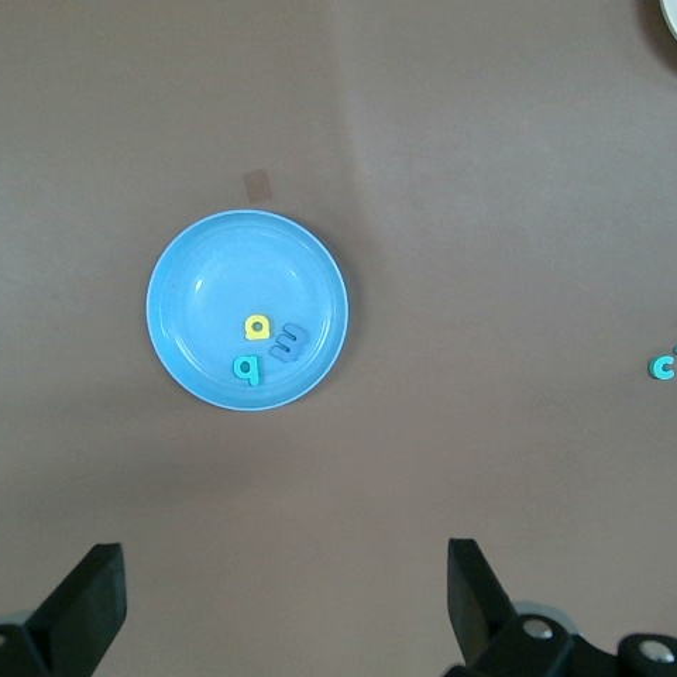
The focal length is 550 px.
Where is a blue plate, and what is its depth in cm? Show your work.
Position in the image: (244, 271)
Edge pixels: (147, 310), (347, 310)
Span in pixels = 347 - 147 = 200 px
Physical span ≈ 19.7 cm
Distance = focal length · physical span / span in pixels = 550 · 19.7 / 200 = 54.2 cm
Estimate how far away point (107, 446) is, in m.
0.581
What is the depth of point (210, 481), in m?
0.587
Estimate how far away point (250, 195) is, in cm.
54.5
